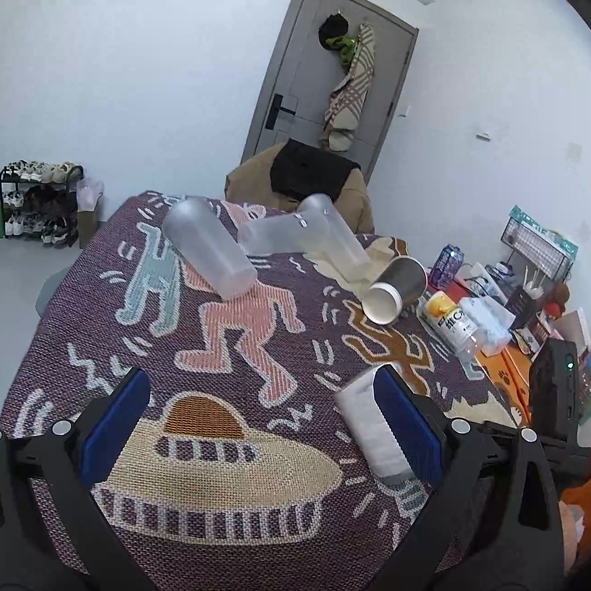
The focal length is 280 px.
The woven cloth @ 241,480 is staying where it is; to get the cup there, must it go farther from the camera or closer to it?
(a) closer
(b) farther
(a) closer
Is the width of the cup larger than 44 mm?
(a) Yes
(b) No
(a) Yes
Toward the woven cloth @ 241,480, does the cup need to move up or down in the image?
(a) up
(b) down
(b) down
